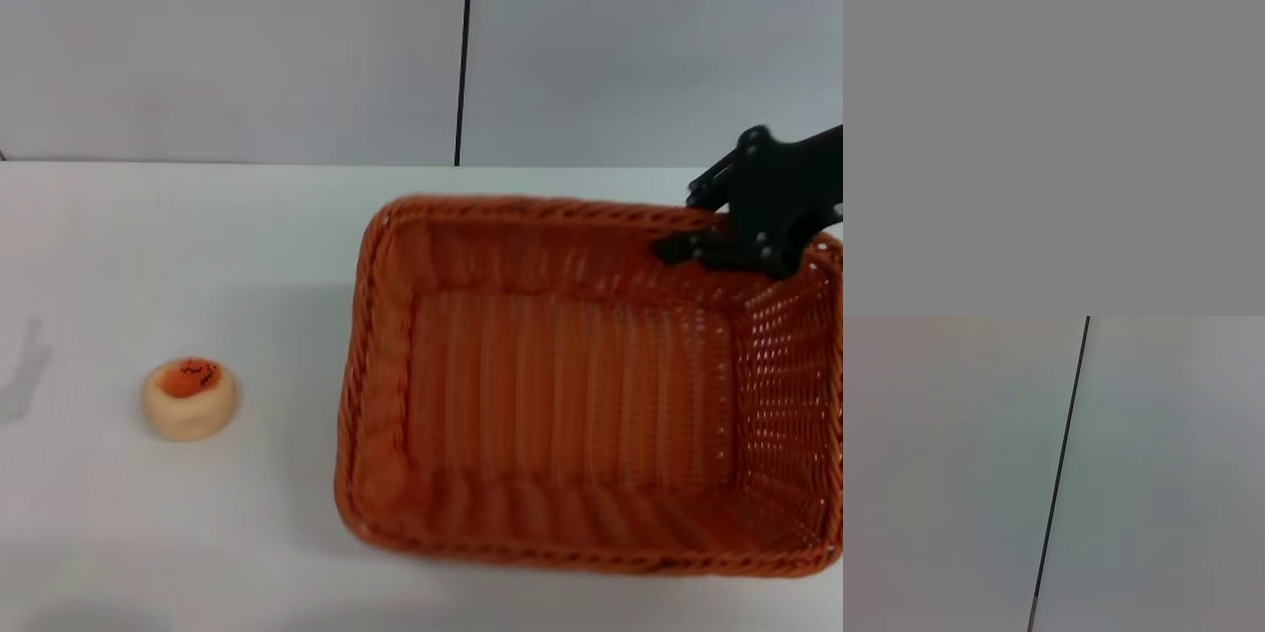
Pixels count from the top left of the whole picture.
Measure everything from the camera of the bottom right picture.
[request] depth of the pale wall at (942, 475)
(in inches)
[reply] 15.0 in from the camera.
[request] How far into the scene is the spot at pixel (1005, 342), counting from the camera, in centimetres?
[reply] It's roughly 40.4 cm from the lens.
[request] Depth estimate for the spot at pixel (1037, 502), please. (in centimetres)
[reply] The camera is 39.9 cm from the spot at pixel (1037, 502).
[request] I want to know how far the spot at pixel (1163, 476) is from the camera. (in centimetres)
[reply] It's about 40.9 cm away.
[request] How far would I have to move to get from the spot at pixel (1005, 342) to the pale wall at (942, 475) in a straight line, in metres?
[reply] About 0.146 m apart.
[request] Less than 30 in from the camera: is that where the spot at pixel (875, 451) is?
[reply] yes
